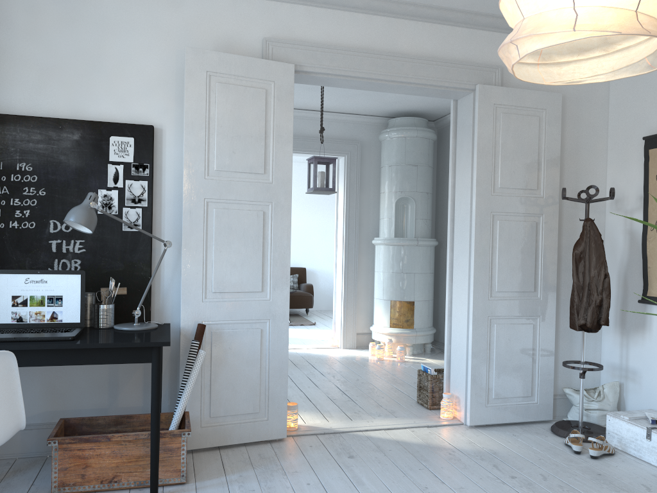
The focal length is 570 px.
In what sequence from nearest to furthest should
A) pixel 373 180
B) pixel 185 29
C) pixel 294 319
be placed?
pixel 185 29, pixel 373 180, pixel 294 319

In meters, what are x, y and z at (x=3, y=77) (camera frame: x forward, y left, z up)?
(3.16, 1.80, 1.00)

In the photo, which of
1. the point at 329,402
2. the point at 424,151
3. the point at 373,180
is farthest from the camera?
the point at 373,180

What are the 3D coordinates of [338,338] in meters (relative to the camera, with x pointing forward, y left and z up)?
(6.96, -0.12, -1.00)

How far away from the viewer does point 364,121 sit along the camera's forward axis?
6.86 metres

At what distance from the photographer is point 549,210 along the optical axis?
159 inches

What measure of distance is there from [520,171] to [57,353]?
10.1ft

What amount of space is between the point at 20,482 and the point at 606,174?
168 inches

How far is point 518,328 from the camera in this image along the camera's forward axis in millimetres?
3980

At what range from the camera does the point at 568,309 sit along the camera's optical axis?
419 cm

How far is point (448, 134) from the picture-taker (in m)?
6.89

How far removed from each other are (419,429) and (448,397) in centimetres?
36

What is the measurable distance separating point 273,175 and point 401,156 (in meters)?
3.30

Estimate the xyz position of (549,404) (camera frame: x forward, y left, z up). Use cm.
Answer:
(406, -158, -105)

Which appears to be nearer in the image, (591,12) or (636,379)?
(591,12)

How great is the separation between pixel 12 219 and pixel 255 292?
140 centimetres

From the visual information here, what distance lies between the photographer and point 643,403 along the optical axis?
3.89 metres

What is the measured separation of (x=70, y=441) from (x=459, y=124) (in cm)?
318

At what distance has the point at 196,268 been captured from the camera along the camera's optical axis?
3.30 m

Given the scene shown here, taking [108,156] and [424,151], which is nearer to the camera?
[108,156]

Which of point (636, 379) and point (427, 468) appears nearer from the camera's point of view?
point (427, 468)

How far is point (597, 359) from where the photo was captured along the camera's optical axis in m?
4.27

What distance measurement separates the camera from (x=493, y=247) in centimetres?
392
